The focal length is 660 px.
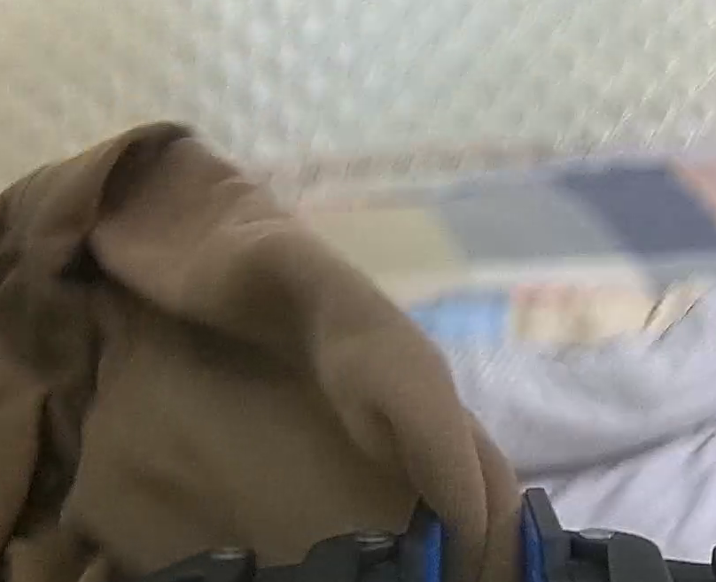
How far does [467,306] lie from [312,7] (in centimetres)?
44.9

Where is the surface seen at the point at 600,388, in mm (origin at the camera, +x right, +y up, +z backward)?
(174, -69, -451)

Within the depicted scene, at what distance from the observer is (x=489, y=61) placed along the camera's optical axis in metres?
0.78

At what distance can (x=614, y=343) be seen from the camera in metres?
0.47

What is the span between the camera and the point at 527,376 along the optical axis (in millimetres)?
446

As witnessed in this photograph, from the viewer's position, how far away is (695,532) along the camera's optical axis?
1.070ft

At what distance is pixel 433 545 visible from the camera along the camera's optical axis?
0.10 meters

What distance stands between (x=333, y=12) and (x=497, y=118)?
24.4 centimetres

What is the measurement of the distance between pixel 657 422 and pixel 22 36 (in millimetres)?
788

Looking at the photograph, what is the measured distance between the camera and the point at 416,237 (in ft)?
2.12

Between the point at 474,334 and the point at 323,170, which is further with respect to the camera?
the point at 323,170

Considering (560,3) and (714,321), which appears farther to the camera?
(560,3)

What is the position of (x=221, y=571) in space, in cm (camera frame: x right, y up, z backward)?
(-2.0, -3.8, -8.5)

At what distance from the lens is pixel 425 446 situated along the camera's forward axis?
11.3 centimetres

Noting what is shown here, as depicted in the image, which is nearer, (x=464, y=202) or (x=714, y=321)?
(x=714, y=321)

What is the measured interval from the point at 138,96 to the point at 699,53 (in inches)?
29.59

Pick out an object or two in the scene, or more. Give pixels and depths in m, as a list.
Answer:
- patchwork pillow [583, 228]: 0.671 m

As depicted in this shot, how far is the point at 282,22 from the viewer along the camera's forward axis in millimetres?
730
